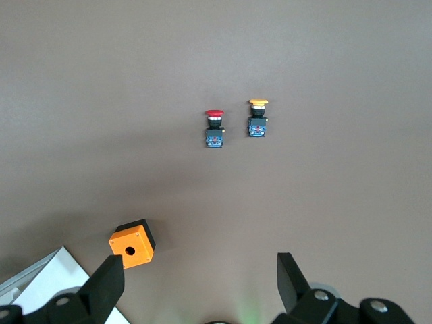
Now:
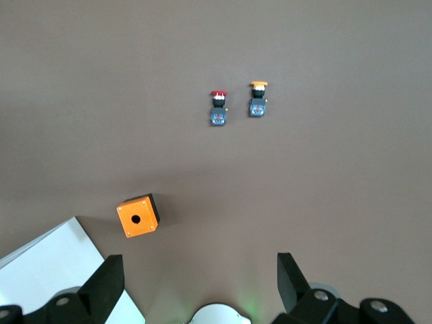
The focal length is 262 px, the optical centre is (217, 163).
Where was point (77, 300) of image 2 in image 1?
on the gripper
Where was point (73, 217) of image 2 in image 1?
[61, 247]
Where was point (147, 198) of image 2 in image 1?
[141, 227]
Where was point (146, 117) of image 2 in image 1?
[134, 139]
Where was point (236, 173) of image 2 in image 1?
[235, 195]
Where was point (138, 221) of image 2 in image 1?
[132, 253]
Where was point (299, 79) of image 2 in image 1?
[301, 95]
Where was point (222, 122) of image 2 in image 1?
[219, 145]
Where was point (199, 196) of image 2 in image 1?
[196, 220]
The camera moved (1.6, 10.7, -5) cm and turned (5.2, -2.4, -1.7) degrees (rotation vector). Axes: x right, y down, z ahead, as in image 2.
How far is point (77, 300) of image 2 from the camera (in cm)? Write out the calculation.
In image 1: it moves with the camera, so can't triangulate
Depth by eye ≈ 10.5 cm
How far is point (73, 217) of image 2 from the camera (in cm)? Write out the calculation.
In image 1: (61, 247)
Lens distortion: small
With the camera's turn undone = (61, 247) rotated by (-5.2, 2.4, 1.7) degrees = (68, 267)
Parallax in y = 267 - 217 = 50 px
Pixels from centre = 267 - 163 = 104 px
Depth = (focal length * move down - pixels from centre * move ahead) / parallax = (262 * 10.7 - 104 * (-5)) / 50 = (2803.4 - (-520)) / 50 = 3323.4 / 50 = 66.5 cm
